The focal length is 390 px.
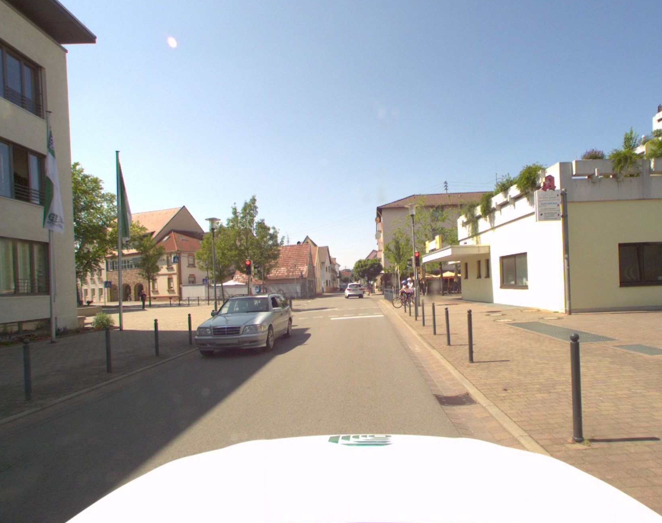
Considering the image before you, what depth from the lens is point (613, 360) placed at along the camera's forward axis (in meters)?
6.15

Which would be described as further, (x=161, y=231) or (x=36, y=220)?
(x=161, y=231)

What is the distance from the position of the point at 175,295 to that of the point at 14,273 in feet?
147

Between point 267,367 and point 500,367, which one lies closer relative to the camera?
point 500,367

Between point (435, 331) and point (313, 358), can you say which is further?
point (435, 331)

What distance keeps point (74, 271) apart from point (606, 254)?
20375mm

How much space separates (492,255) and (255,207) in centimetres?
1631

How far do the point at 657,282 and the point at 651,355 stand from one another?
9.31 metres

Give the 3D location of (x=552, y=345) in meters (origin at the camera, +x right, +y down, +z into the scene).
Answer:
(4.64, 1.74, 7.77)

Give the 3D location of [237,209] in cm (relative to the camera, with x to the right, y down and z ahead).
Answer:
(-642, -350, 2767)

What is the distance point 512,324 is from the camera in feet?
36.1

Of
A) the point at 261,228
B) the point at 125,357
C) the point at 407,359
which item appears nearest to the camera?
the point at 407,359

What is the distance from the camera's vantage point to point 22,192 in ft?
52.1

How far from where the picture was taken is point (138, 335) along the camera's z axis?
1383 cm

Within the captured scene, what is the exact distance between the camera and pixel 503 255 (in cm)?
1837

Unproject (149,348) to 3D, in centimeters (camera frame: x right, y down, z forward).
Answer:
(-485, 234, 1062)

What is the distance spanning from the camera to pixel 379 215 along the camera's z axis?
61.5m

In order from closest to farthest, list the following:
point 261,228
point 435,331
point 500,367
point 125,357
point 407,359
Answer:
1. point 500,367
2. point 407,359
3. point 125,357
4. point 435,331
5. point 261,228

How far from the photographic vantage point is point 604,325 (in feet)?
32.2

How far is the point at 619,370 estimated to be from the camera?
5535 millimetres

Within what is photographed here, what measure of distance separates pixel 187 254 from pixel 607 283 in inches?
2160

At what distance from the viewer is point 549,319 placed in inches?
461

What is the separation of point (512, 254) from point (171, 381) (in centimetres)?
1573
